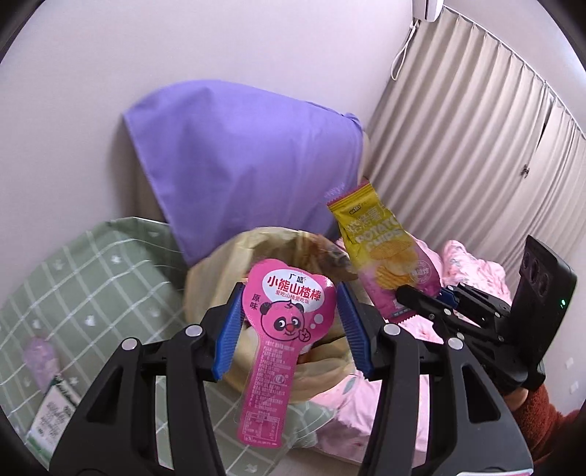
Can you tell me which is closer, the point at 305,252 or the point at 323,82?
the point at 305,252

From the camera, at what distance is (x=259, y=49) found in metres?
0.332

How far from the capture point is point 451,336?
11.6 cm

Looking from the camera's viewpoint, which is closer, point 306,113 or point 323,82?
point 306,113

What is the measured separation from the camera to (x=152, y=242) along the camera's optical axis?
1.050ft

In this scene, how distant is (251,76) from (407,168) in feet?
5.864

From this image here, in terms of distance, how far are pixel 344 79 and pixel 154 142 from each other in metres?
0.827

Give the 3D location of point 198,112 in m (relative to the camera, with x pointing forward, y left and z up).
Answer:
(0.267, 0.130, 0.174)

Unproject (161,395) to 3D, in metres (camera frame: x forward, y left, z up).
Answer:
(0.207, 0.173, -0.216)

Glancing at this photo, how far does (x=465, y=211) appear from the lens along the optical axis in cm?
158.6

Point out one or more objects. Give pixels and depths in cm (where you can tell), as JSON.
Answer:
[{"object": "chip bag", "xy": [377, 249], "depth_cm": 18.4}, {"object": "pink panda candy wrapper", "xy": [284, 330], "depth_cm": 10.1}, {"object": "purple pillow", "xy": [249, 154], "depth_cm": 33.5}, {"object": "open yellow trash bag", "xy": [220, 271], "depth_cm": 26.1}, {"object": "purple wrapper", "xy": [39, 352]}]

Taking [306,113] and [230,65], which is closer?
[230,65]

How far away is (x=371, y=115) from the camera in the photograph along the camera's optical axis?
165.7cm

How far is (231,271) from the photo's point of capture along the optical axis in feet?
0.861

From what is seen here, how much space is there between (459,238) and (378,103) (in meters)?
1.441

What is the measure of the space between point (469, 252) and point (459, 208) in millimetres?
465

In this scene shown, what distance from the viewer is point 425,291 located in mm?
166

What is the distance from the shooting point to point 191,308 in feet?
0.808
